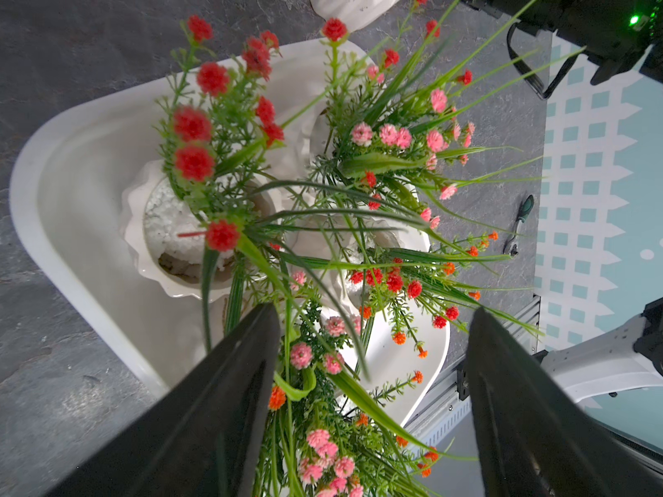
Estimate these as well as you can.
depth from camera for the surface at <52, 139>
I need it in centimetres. Estimated at 14.2 cm.
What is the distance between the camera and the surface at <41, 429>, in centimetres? The surface at <41, 429> sits about 19.1 cm away.
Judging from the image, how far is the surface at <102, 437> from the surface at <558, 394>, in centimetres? I'd say 27.7 cm.
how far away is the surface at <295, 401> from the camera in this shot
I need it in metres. Somewhere near 0.156 m.
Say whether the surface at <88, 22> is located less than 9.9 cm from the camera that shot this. Nope.
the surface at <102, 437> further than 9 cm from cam Yep.
